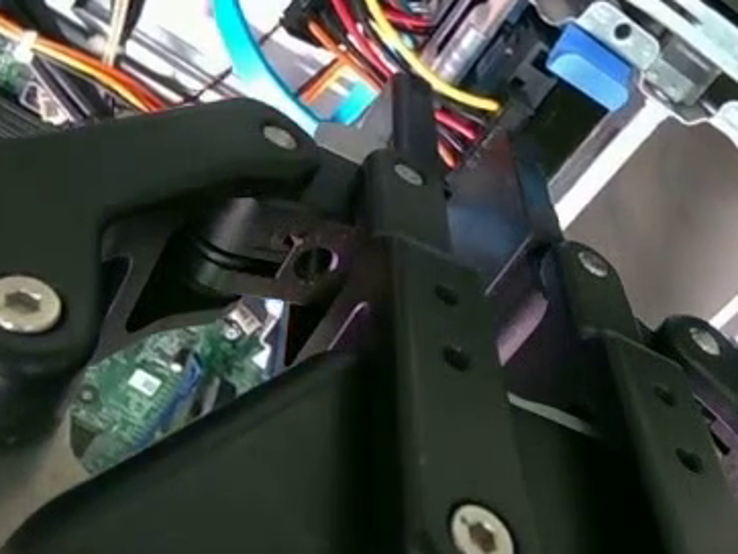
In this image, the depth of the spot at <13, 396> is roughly 2.6 inches.
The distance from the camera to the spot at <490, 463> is 2.9 inches.
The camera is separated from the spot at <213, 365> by 14.6 inches.
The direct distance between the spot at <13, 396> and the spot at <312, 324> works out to 2.1 inches.
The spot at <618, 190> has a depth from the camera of 11.7 inches.
